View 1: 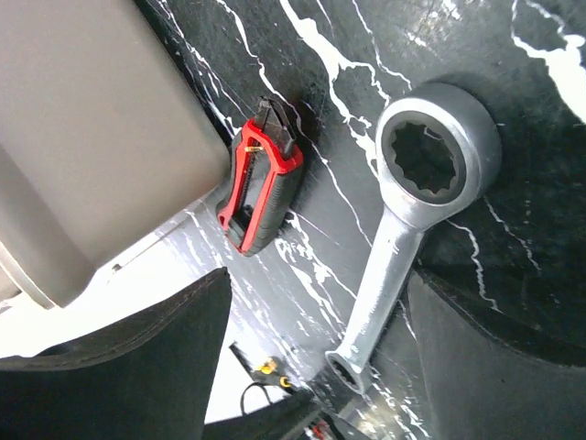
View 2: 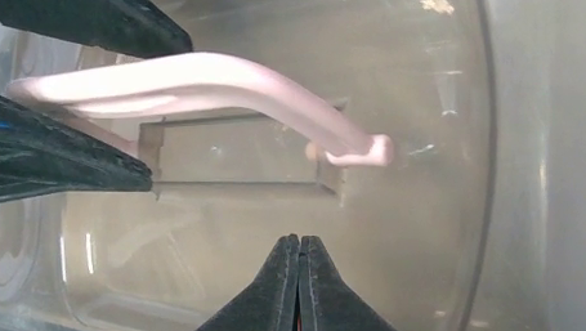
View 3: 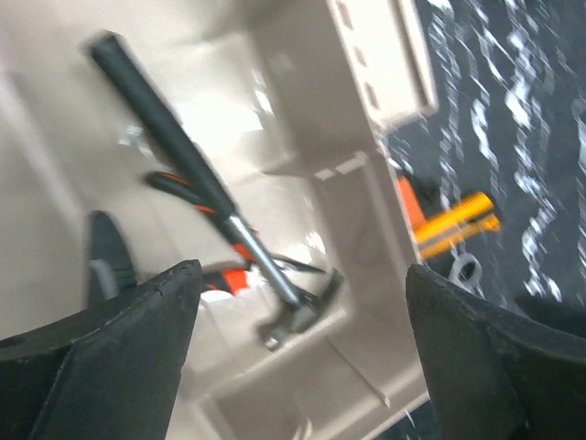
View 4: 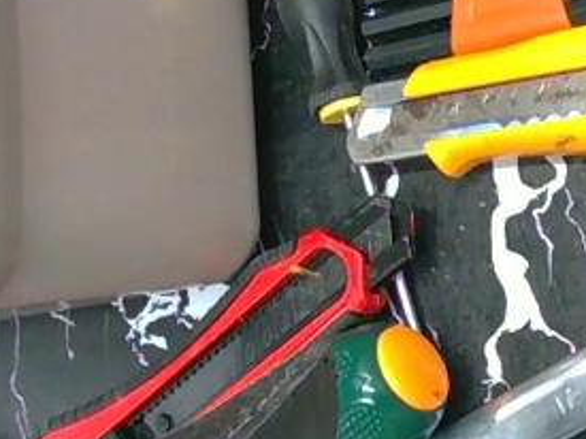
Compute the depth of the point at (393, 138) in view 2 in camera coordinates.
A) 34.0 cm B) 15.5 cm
B
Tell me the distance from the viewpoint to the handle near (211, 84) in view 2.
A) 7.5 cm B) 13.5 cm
B
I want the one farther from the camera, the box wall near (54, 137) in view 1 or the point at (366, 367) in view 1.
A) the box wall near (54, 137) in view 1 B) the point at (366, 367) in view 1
B
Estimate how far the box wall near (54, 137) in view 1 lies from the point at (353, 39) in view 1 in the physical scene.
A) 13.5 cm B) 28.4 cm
A
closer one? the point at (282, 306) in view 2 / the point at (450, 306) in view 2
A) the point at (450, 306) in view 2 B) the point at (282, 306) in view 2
B
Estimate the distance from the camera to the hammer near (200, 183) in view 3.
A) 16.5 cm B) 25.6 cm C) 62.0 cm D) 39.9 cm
B
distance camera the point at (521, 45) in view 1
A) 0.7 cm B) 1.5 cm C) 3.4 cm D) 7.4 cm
D
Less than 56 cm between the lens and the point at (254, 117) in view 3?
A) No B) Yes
B
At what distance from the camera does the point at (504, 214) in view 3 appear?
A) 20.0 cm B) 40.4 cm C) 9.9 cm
B
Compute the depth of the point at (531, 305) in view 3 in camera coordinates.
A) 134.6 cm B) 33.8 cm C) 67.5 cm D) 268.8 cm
B
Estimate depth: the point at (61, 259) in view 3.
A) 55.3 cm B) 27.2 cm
B
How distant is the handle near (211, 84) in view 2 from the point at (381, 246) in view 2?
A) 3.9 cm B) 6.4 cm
B
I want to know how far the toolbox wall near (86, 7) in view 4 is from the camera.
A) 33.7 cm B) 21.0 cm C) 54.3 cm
B
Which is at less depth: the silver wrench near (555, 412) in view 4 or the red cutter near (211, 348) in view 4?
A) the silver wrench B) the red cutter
A
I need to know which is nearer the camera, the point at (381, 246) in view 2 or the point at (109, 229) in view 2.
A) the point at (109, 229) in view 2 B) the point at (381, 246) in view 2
B
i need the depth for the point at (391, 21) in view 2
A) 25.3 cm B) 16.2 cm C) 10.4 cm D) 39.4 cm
B
